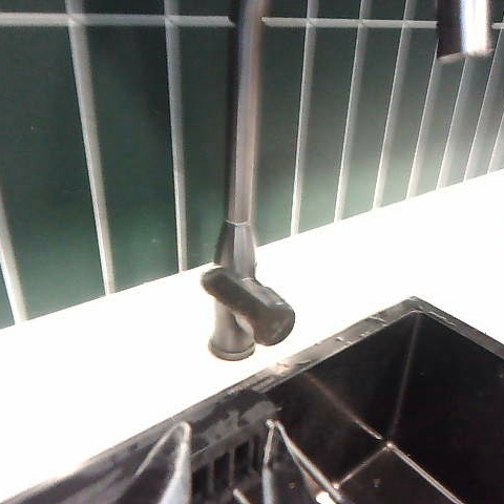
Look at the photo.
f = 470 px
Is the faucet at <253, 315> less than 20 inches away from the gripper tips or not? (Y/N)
Y.
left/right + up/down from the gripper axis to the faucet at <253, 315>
Left 0.4 inches / down 5.8 inches.
